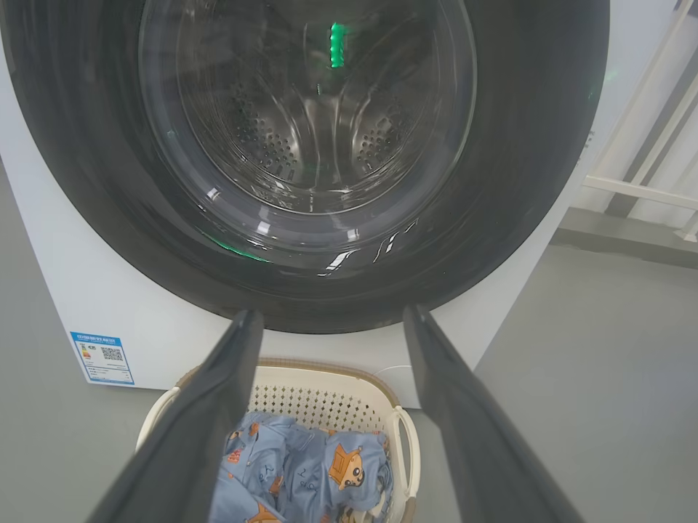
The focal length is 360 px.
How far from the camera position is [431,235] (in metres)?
0.378

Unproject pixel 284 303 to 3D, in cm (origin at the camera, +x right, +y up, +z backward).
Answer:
(-7.2, -4.8, -40.8)

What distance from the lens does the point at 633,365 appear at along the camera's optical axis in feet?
2.708

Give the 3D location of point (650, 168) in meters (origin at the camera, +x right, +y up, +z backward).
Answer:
(1.096, 0.340, -1.281)

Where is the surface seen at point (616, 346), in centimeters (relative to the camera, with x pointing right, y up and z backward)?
(65.4, -20.7, -87.7)

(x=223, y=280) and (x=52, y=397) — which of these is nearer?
(x=223, y=280)

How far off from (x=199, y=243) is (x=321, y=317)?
0.512ft

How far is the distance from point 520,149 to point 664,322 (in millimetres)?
1033

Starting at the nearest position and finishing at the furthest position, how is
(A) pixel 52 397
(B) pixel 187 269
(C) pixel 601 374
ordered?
1. (B) pixel 187 269
2. (A) pixel 52 397
3. (C) pixel 601 374

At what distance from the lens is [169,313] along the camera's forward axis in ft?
1.485

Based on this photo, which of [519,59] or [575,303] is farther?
[575,303]

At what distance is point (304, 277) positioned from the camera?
398 millimetres

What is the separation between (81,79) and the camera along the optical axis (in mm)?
283

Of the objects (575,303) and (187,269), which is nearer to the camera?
(187,269)

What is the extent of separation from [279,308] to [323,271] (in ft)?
0.220

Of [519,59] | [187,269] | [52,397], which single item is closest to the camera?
[519,59]

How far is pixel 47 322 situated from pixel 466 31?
2.555ft

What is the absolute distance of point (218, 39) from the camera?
1.080 ft

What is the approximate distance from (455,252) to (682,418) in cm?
74.0

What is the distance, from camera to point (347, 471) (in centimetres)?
41.1

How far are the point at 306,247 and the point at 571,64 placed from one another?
0.981 feet

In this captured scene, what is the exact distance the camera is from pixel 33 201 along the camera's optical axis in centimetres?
35.8

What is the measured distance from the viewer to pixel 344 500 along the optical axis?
0.417 metres
